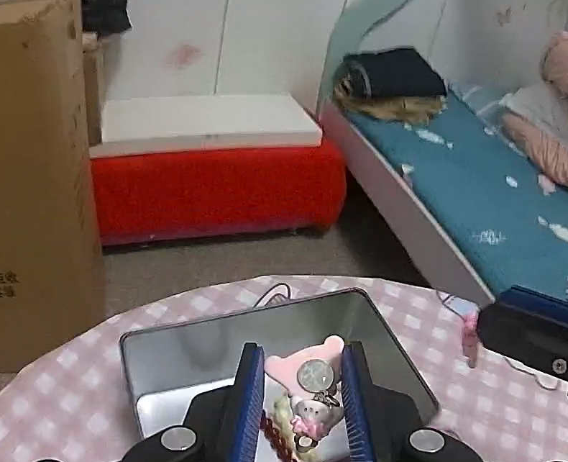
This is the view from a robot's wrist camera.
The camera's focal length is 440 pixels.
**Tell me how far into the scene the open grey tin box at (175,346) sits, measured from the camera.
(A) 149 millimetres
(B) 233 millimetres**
B

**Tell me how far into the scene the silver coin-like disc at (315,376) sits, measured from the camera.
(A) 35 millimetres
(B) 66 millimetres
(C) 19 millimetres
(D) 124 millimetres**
D

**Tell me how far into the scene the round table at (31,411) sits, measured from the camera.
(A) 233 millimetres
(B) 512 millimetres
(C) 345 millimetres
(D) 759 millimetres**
A

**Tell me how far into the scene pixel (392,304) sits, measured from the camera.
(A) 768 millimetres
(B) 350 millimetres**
B

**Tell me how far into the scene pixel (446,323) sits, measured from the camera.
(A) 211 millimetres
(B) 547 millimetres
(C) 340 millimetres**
C

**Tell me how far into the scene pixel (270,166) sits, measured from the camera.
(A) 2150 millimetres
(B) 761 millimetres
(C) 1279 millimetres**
C

